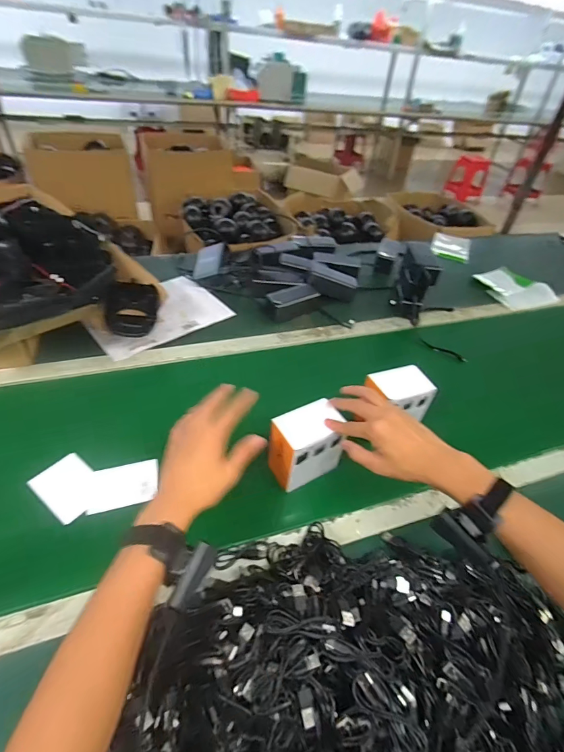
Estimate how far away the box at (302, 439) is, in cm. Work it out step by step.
Endpoints: (326, 398), (287, 492)
Actual size ≈ 15.5 cm
Apparent size = √((326 - 287)² + (492 - 398)²) = 102 px
Focal length ≈ 380 px
Distance from the camera = focal length · actual size / apparent size = 380 · 15.5 / 102 = 57.7 cm
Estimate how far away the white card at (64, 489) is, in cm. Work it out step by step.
Endpoints: (48, 467), (86, 512)
Actual size ≈ 8.6 cm
Apparent size = √((86 - 48)² + (512 - 467)²) = 59 px
Distance from the camera = focal length · actual size / apparent size = 380 · 8.6 / 59 = 55.4 cm
